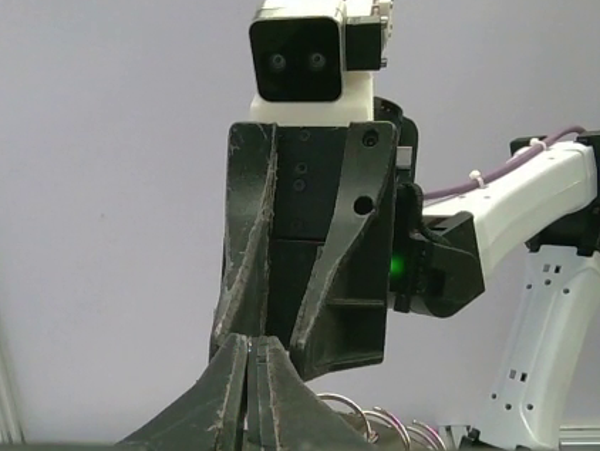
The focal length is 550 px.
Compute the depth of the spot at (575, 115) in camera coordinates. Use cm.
75.3
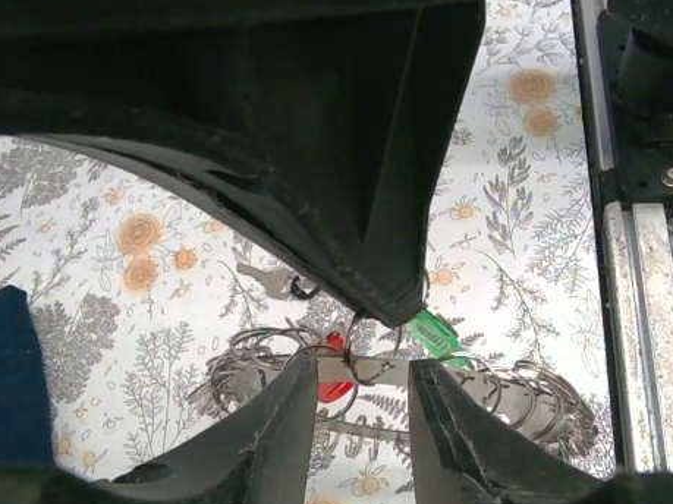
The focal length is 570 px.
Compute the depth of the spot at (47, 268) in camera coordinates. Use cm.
49.8
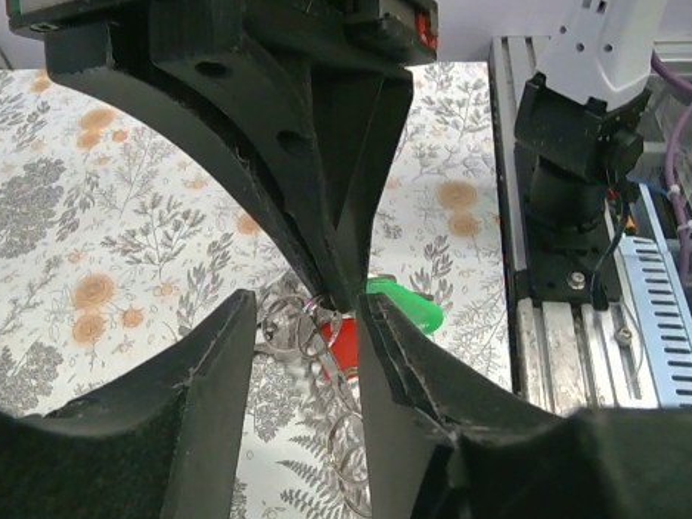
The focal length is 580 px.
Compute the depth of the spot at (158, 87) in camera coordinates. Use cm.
11.8
